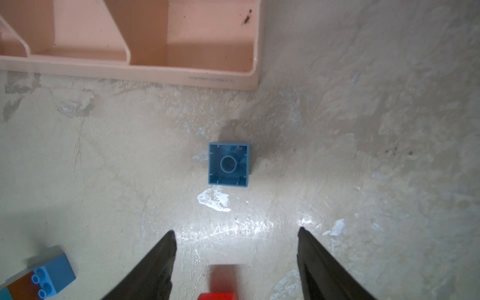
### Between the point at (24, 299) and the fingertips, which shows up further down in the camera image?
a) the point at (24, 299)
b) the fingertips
a

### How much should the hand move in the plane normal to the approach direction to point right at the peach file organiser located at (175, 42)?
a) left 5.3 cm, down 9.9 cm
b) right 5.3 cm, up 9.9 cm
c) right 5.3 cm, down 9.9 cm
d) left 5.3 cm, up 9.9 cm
d

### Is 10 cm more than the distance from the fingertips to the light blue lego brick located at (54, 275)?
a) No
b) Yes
a

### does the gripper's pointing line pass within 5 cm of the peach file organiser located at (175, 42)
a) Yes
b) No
b

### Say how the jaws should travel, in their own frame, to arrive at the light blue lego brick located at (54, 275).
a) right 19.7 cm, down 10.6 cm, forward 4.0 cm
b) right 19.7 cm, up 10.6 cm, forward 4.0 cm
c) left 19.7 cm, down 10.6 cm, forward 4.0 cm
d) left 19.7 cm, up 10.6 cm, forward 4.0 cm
c

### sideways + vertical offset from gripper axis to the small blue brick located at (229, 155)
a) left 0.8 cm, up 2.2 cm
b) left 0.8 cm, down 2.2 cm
a

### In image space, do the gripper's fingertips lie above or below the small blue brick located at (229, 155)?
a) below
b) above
a

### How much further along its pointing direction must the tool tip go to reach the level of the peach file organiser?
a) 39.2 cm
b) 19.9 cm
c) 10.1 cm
c

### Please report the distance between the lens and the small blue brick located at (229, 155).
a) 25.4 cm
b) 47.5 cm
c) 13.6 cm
c

